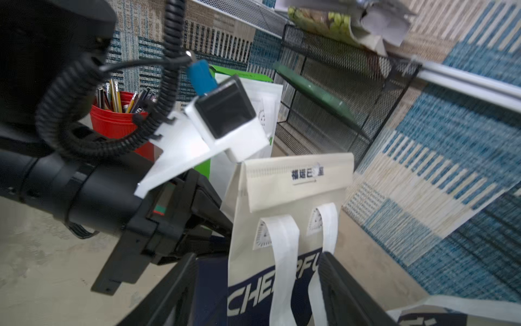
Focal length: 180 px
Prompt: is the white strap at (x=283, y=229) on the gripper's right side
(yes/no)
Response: Yes.

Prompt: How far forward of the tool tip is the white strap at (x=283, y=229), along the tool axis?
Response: Around 1.3 inches to go.

